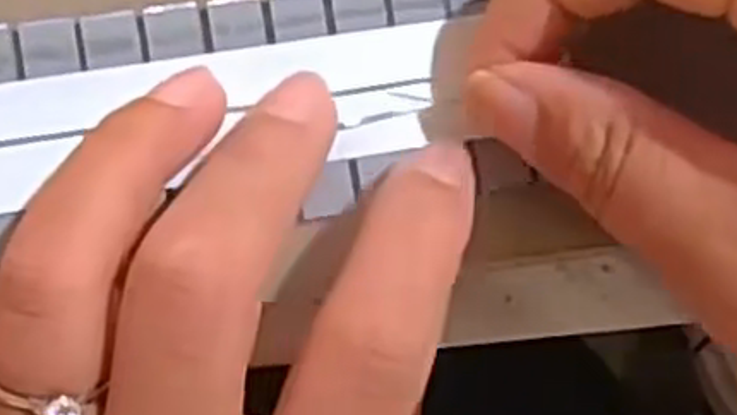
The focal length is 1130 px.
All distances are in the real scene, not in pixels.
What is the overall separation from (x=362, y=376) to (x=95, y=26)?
0.253 feet

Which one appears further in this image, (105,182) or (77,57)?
(77,57)

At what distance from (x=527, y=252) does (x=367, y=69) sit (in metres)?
0.046

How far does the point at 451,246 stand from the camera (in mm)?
180

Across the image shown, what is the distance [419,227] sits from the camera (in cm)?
17.8

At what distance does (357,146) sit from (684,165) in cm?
5.7

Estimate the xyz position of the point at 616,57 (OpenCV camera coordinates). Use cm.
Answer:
(4.0, -2.4, 18.6)

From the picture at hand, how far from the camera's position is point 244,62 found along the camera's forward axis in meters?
0.195

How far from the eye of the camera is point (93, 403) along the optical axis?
16.7 centimetres

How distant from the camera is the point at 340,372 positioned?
0.168m

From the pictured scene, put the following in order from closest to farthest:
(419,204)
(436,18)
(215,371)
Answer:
(215,371) < (419,204) < (436,18)

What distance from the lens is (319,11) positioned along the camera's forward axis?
0.657ft

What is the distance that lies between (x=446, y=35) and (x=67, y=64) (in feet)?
0.219

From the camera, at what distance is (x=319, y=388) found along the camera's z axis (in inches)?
6.64

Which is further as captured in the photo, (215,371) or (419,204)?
(419,204)

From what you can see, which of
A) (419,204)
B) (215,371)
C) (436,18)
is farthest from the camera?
(436,18)

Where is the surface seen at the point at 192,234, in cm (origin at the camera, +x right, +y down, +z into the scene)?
(-2.5, 0.4, 15.8)

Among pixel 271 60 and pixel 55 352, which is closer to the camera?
pixel 55 352

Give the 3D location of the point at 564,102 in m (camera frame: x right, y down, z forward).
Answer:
(0.031, -0.017, 0.181)

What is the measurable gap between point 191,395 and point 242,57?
64mm

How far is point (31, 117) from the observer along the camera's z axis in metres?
0.190

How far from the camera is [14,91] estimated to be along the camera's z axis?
0.190 meters

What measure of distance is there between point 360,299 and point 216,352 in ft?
0.078
